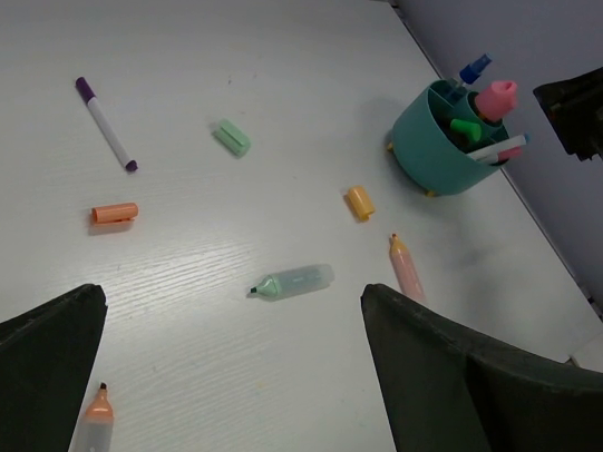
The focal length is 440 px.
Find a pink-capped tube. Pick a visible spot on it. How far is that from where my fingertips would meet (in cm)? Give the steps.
Where the fingertips would meet: pixel (232, 292), depth: about 14.9 cm
Pink-capped tube: pixel (497, 96), depth: about 52.2 cm
Forward = object depth - fingertip depth = 52.2 - 14.9 = 37.3 cm
Right of the fingertips: about 30.6 cm
Down from the fingertips: about -19.6 cm
Distance = sqrt(forward^2 + right^2 + down^2) = sqrt(37.3^2 + 30.6^2 + (-19.6)^2) = 52.1 cm
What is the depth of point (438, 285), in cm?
55.3
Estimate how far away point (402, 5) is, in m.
0.91
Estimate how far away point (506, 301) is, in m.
0.59
